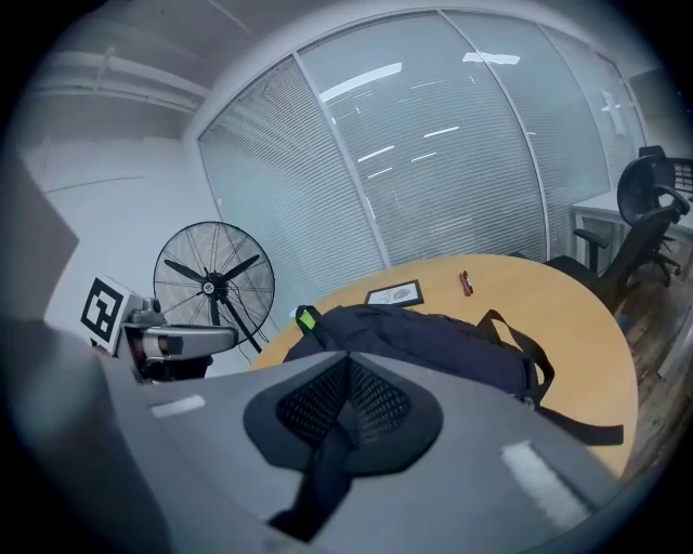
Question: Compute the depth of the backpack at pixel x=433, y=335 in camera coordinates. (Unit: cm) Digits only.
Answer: 24.5

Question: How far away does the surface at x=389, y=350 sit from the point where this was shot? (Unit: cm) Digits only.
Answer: 26.5

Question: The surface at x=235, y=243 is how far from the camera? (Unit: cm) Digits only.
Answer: 87.4

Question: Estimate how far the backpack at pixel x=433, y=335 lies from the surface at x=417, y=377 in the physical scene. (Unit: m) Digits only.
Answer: 0.220

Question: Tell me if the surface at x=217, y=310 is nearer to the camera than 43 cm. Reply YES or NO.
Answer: NO.

